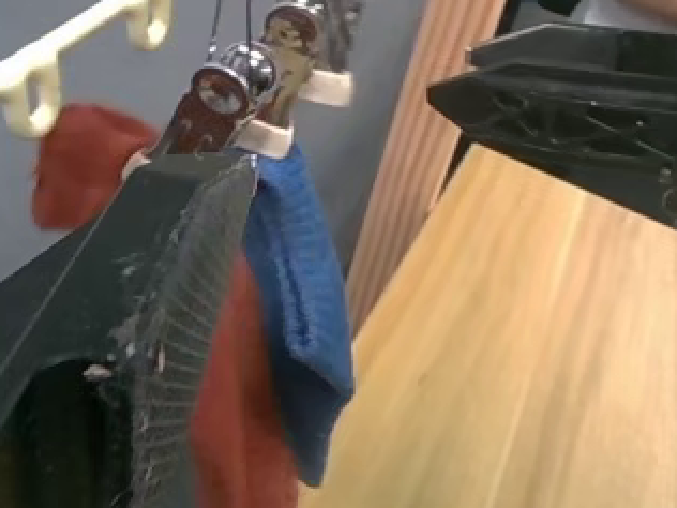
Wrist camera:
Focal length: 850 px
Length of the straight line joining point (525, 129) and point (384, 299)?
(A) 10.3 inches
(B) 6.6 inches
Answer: (A)
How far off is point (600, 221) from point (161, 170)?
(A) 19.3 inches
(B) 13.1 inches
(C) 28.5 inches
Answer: (A)
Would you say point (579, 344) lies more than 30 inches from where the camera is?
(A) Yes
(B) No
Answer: (B)
